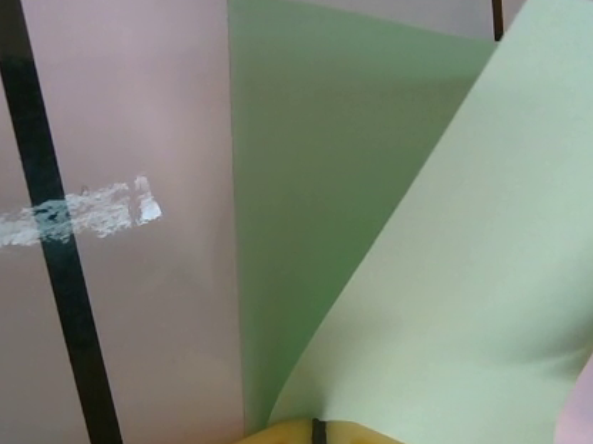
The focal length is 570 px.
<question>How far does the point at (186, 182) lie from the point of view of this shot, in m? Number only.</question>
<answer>0.079</answer>
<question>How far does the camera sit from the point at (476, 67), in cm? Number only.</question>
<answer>12.0</answer>
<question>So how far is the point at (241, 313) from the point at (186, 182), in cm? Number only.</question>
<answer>2.2</answer>
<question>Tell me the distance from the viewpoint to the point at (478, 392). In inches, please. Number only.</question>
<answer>4.8</answer>
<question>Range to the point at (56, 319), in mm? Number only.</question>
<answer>69</answer>
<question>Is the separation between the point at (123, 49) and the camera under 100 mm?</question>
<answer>Yes</answer>
